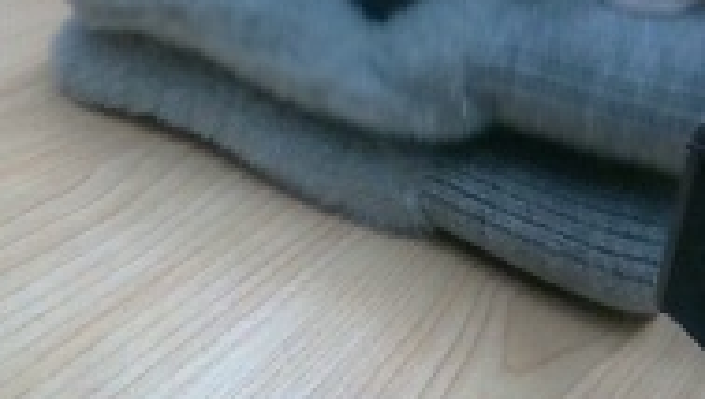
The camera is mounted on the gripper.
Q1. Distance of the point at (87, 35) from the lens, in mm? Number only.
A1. 264

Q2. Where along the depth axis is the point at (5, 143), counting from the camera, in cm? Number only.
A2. 25.0

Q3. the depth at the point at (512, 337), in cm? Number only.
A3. 20.1

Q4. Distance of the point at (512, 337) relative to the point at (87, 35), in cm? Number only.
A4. 16.6

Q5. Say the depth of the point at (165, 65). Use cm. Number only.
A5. 25.3

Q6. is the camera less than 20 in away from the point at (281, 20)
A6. Yes.

